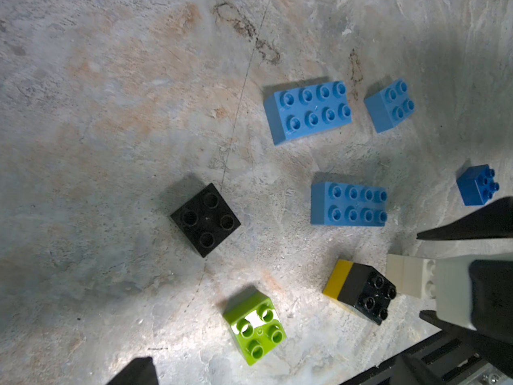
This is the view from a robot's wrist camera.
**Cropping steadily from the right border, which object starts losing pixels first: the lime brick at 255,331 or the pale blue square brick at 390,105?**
the pale blue square brick

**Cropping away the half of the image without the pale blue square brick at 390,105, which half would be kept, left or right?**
right

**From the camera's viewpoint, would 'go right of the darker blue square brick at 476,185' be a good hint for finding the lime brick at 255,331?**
no

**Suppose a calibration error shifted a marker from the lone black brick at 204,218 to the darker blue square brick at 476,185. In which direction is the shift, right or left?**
right

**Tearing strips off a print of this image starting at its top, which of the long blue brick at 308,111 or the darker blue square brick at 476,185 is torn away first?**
the long blue brick

